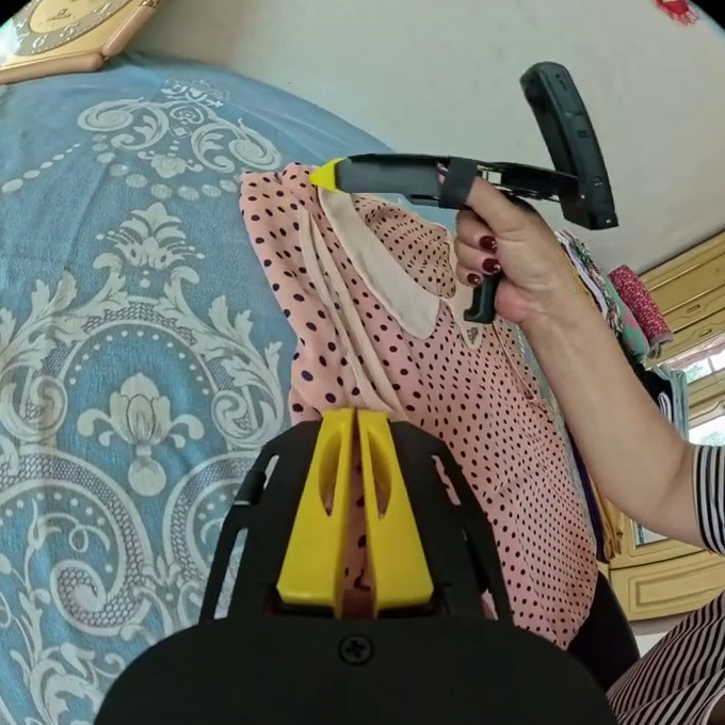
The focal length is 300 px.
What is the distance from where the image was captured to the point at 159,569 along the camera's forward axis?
11.1 centimetres

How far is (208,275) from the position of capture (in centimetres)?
22.3

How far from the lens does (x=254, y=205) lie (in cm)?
27.5

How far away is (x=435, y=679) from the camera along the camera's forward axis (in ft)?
0.103

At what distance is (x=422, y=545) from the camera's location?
65 mm

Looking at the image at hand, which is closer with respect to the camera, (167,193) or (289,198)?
(167,193)

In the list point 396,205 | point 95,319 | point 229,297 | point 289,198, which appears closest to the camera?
point 95,319

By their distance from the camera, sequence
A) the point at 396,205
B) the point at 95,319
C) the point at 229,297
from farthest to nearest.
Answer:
the point at 396,205 → the point at 229,297 → the point at 95,319

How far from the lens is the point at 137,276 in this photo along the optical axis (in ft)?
0.597

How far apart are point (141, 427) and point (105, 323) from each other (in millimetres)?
76

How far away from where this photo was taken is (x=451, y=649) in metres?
0.037

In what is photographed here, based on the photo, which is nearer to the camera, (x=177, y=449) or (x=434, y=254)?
(x=177, y=449)

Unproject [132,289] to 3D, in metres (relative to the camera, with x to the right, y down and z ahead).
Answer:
(-0.161, -0.060, 0.176)

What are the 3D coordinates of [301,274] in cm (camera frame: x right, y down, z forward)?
(-5.5, -8.2, 27.1)

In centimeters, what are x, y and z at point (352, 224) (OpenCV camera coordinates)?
(-1.2, -18.0, 37.4)

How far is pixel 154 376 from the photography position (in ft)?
0.534

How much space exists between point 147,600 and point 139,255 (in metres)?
0.235

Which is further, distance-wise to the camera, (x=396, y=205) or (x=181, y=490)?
(x=396, y=205)

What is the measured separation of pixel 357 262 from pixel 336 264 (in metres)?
0.033

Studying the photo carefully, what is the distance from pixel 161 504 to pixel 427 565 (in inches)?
5.92

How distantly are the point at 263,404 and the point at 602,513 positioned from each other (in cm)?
91.5

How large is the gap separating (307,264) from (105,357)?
0.194 metres

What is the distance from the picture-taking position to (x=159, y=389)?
162mm
